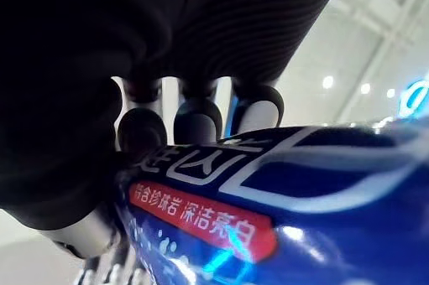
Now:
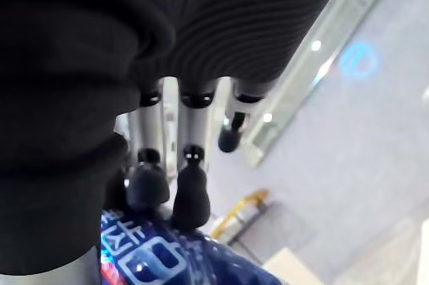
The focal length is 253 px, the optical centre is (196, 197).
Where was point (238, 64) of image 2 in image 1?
on the gripper
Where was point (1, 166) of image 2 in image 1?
on the gripper
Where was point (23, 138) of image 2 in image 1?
on the gripper
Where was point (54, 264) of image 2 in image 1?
on the gripper
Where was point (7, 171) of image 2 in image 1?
on the gripper
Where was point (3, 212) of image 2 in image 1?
on the gripper
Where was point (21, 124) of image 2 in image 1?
on the gripper
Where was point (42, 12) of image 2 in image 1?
on the gripper
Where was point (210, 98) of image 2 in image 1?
on the gripper
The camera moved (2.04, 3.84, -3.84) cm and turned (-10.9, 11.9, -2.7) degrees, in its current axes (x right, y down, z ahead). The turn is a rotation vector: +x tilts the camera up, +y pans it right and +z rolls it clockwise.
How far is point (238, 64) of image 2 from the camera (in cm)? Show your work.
In image 1: it moves with the camera, so can't triangulate
Depth ≈ 8.1 cm
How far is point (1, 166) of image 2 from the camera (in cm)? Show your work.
In image 1: it moves with the camera, so can't triangulate
Depth ≈ 4.8 cm
